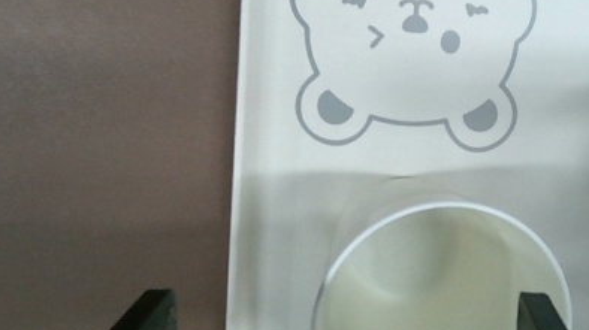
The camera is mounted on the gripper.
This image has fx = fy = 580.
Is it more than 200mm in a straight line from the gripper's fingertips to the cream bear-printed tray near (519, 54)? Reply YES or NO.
NO
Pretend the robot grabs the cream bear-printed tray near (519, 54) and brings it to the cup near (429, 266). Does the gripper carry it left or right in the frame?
Left
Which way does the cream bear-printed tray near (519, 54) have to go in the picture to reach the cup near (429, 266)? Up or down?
Down
